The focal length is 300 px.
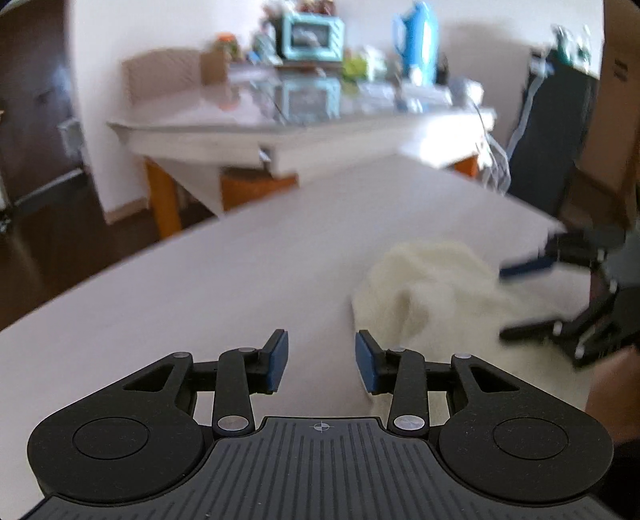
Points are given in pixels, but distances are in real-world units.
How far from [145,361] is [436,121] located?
63.7 cm

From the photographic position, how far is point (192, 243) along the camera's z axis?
300 mm

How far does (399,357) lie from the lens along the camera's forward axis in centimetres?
9.9

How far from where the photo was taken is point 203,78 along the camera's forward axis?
1292 mm

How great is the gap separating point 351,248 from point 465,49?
1469 millimetres

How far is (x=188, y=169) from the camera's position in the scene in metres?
0.477

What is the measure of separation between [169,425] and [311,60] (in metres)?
1.937

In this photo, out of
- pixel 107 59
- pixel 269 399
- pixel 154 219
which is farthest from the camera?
pixel 154 219

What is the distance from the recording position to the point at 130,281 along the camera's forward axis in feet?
0.821

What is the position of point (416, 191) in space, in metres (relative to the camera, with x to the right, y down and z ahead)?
(0.138, -0.105, 0.406)

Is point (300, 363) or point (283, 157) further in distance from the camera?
point (283, 157)

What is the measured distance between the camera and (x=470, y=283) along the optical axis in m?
0.246

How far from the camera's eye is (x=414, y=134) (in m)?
0.518

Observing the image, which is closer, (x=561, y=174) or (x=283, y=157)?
(x=283, y=157)

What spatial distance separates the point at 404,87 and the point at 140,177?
1500 millimetres

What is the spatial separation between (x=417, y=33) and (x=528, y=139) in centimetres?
55.5

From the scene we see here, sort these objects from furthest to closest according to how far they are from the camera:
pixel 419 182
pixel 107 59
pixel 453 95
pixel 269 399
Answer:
pixel 107 59
pixel 453 95
pixel 419 182
pixel 269 399

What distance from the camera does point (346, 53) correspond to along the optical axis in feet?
5.209

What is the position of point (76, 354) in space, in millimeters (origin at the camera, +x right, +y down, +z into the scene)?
(-203, 75, 178)

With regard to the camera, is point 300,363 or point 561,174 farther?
point 561,174

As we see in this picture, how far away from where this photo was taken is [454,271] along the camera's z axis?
259mm

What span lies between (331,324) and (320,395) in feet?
0.191

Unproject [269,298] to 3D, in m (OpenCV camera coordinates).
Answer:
(-0.041, 0.028, 0.242)
